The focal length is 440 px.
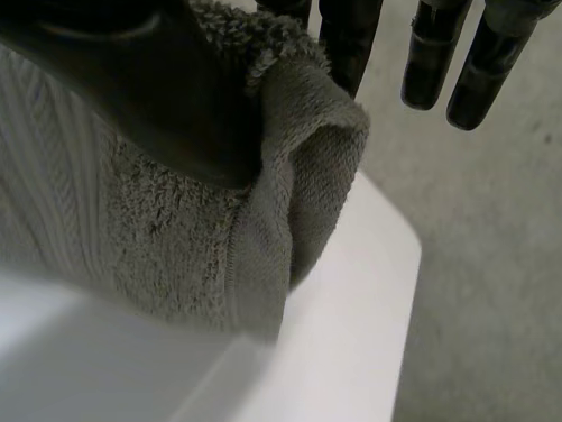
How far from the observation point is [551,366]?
2.117ft

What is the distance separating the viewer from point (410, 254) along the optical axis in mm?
594

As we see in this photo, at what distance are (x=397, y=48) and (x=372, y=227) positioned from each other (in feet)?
0.78

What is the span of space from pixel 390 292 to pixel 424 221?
17.1 cm

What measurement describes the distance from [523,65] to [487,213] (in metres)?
0.20

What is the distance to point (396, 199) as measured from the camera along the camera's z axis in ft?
2.13

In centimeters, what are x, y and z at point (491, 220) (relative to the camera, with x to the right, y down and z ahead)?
(29.5, 1.3, 60.8)

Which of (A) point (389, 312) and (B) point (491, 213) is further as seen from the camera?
(B) point (491, 213)

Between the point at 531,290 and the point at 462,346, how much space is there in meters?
0.14

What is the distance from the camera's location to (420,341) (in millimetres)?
711

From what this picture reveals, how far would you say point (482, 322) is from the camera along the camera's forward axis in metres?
0.66

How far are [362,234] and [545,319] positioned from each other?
0.32 metres

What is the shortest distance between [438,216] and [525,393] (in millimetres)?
325

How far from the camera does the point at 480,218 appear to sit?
2.013 ft

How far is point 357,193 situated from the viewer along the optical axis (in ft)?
1.94

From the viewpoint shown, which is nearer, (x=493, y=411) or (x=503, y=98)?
(x=503, y=98)

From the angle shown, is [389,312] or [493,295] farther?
[493,295]

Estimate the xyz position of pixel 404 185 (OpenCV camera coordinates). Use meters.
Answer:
(0.179, -0.036, 0.638)

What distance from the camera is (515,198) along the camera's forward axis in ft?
1.93

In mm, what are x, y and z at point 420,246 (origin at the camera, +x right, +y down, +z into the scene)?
(201, 51, 632)

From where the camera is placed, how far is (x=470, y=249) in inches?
24.94
